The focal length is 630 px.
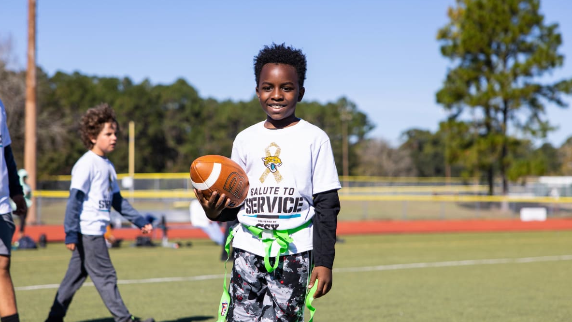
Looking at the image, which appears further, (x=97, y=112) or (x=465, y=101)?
(x=465, y=101)

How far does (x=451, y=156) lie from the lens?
1661 inches

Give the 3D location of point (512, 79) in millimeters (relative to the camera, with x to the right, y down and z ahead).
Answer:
(14377, -5160, 40006)

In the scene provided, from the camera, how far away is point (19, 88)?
122ft

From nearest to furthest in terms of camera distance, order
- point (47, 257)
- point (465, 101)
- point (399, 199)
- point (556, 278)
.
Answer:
point (556, 278)
point (47, 257)
point (399, 199)
point (465, 101)

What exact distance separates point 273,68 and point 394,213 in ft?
92.1

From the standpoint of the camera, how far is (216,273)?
1059 centimetres

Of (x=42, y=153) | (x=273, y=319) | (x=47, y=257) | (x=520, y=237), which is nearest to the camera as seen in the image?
(x=273, y=319)

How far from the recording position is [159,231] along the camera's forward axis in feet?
64.6

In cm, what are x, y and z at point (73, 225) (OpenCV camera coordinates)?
(-180, 54, 531)

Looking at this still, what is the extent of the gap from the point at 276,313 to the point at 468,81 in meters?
40.0

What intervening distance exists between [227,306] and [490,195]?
41846 millimetres

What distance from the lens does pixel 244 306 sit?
339 cm

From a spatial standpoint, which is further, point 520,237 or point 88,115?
point 520,237

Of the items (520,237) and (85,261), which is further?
(520,237)

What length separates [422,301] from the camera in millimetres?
7544

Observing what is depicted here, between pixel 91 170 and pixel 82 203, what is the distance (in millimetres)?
289

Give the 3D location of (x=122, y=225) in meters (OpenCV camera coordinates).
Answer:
(-5.07, 2.01, 19.54)

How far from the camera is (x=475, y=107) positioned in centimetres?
4074

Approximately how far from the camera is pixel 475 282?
946cm

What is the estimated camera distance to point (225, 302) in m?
3.46

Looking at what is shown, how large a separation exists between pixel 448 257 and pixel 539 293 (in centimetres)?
549

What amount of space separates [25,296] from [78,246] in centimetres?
285
